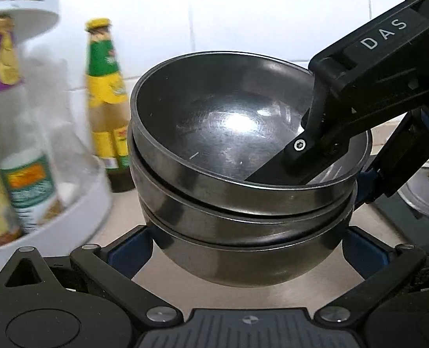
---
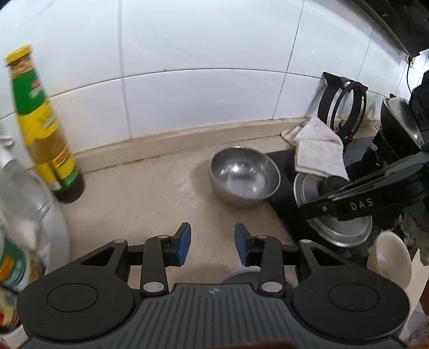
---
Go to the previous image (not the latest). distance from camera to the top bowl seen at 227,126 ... 0.164 m
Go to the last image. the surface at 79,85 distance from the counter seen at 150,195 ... 0.223 m
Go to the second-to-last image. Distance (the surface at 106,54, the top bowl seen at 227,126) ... 0.310 m
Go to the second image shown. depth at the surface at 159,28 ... 0.228 m
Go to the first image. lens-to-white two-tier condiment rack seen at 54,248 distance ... 0.275 m
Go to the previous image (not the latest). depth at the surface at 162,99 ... 0.143 m
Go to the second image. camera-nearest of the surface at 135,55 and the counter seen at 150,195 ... The surface at 135,55
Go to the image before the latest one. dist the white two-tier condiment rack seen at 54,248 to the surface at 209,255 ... 0.246 m
